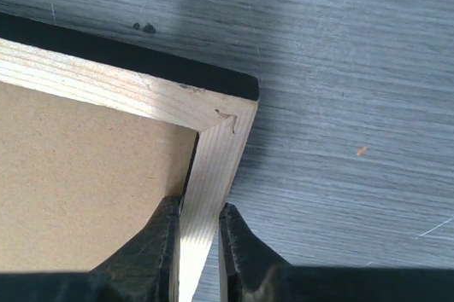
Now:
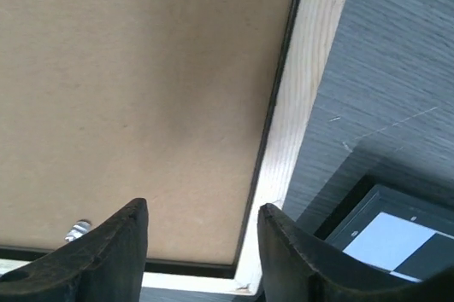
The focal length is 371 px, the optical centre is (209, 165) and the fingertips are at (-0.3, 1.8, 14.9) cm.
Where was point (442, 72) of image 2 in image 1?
[363, 237]
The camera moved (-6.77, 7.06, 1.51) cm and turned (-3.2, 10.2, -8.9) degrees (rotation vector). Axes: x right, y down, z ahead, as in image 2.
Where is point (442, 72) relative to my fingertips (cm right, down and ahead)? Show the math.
Match in image 1: (363, 237)
Lens distortion: small
Corrected for the turn = (363, 237) rotated by (3.2, -10.2, 8.9) degrees = (279, 229)
Parallax in x = 279 − 442 = -163 px
Pixels from centre = 279 − 209 = 70 px
Depth = (focal length × move right − pixels from centre × move ahead) / parallax = (371 × (-6.77) − 70 × 1.51) / (-163) = (-2511.67 − 105.7) / (-163) = -2617.37 / (-163) = 16.1 cm
Right of the camera = (x − centre x) × depth / focal length = (442 − 209) × 16.1 / 371 = 10.1 cm
Down from the camera = (y − centre y) × depth / focal length = (72 − 165) × 16.1 / 371 = -4.0 cm
From the fingertips = (right, down, depth) − fingertips = (10.1, -4.0, 16.1) − (-0.3, 1.8, 14.9) = (10.4, -5.8, 1.2) cm
Would closing now pinch that exact spot? no
